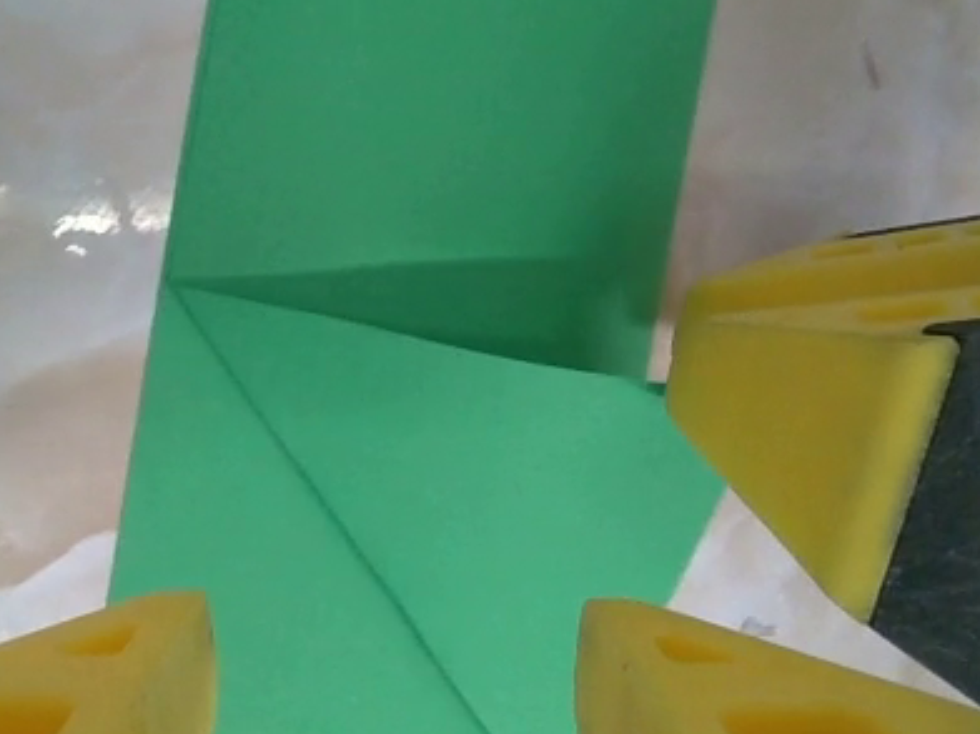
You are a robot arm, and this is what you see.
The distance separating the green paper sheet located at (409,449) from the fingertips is 2 inches.
